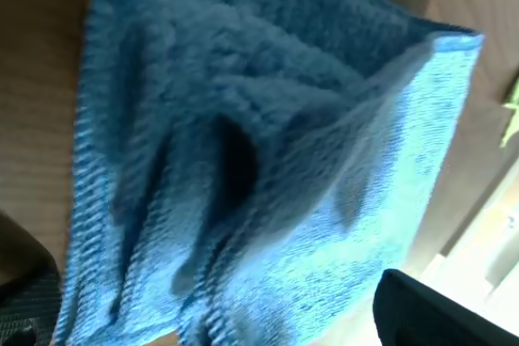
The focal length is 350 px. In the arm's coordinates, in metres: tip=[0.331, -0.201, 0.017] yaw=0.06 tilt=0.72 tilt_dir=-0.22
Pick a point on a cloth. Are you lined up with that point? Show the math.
Cloth: at (216, 67)
Spot straight below the gripper: (148, 220)
Error right in the image ≈ 0.018 m
Error up in the image ≈ 0.051 m
Image right, in the arm's axes = (cos(yaw), sin(yaw)) = (cos(0.06), sin(0.06)) = (0.998, 0.060)
Image up, in the arm's axes = (-sin(yaw), cos(yaw)) = (-0.060, 0.998)
Move = error right · image right + error up · image up = 0.018 · (0.998, 0.060) + 0.051 · (-0.060, 0.998) = (0.015, 0.052) m
Target = tip + move = (0.331, -0.201) + (0.015, 0.052) = (0.346, -0.149) m
Distance to move = √(0.015² + 0.052²) = 0.054 m
Lined up (within 0.02 m)? 0.054 ≥ 0.02, so no
